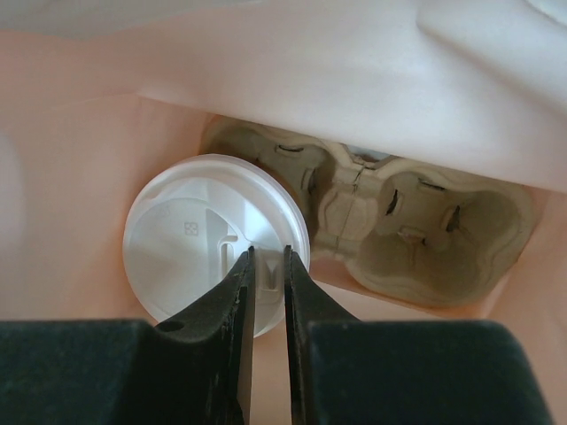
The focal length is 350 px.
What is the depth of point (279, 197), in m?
0.150
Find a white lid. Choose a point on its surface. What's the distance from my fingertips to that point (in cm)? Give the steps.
Where the fingertips would meet: pixel (271, 260), depth ~ 14.9 cm
White lid: pixel (211, 207), depth ~ 14.5 cm
Forward = object depth - fingertip depth = 14.5 - 14.9 = -0.4 cm
Right of the fingertips ~ -2.5 cm
Down from the fingertips ~ -2.2 cm
Straight-line distance = sqrt(forward**2 + right**2 + down**2) = sqrt((-0.4)**2 + (-2.5)**2 + (-2.2)**2) = 3.4 cm
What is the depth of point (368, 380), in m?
0.031
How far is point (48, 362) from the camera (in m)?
0.032
